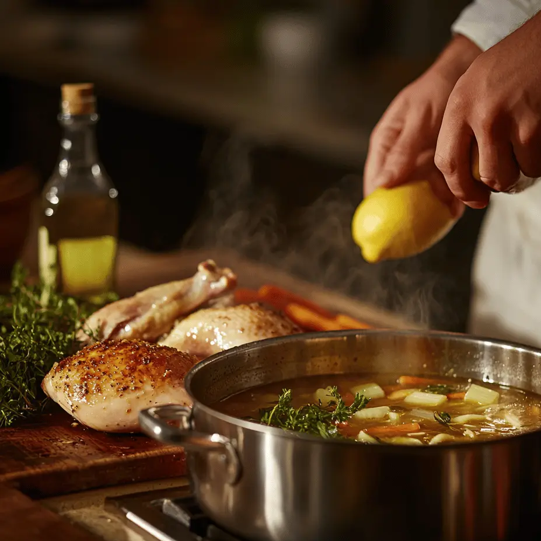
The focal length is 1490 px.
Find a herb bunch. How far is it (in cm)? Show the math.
Pixel: (311, 414)
Edges: (259, 419), (366, 404)
Size in pixels = sqrt((366 - 259)^2 + (419 - 404)^2) = 108 px
Physical size: about 7.0 cm
Distance = focal length * physical size / size in pixels = 1490 * 7.0 / 108 = 96.6 cm
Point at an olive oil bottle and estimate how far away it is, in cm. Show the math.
Pixel: (79, 207)
Edges: (79, 85), (80, 297)
Size in pixels = sqrt((80 - 79)^2 + (297 - 85)^2) = 212 px
Physical size: about 19.9 cm
Distance = focal length * physical size / size in pixels = 1490 * 19.9 / 212 = 139.9 cm
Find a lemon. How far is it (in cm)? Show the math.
Pixel: (400, 222)
Edges: (353, 236), (447, 207)
Size in pixels = sqrt((447 - 353)^2 + (236 - 207)^2) = 98 px
Physical size: about 7.4 cm
Distance = focal length * physical size / size in pixels = 1490 * 7.4 / 98 = 112.5 cm
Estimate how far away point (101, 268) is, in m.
1.409
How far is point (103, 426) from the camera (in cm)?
103.9
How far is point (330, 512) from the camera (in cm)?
84.6
